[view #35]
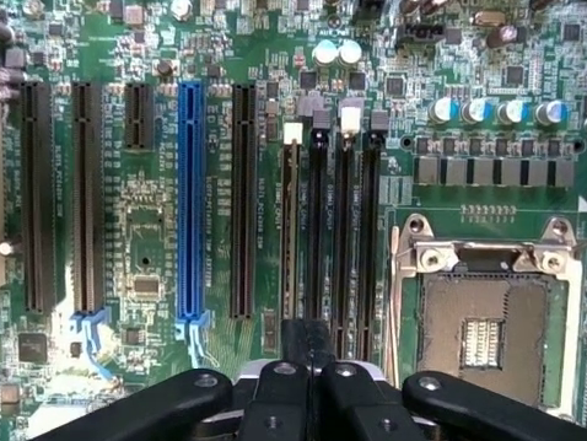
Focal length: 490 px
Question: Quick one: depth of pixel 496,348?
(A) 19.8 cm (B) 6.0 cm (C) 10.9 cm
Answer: A

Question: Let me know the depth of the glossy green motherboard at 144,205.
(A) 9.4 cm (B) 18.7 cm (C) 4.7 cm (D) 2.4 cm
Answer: B

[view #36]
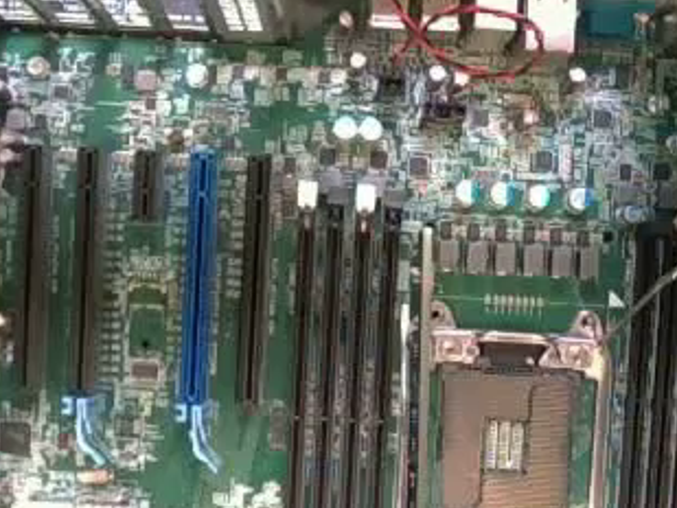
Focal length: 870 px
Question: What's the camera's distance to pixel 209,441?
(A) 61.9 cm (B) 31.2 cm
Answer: B

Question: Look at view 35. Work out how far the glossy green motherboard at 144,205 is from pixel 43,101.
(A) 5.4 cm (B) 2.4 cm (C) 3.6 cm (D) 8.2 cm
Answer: A

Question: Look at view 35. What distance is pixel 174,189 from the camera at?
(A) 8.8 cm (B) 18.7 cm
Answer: B

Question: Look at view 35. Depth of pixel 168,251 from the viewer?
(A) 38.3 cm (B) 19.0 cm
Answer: B

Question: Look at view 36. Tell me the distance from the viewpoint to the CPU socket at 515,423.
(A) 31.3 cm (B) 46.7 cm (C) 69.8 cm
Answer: A

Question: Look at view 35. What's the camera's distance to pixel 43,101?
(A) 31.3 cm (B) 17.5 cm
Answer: B

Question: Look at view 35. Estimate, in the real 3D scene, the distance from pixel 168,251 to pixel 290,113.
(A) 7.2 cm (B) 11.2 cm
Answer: A

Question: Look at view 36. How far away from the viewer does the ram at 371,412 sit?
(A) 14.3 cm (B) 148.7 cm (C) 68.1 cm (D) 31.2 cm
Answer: D

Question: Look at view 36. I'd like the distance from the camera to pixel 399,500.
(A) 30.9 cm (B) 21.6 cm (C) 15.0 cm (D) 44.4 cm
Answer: A

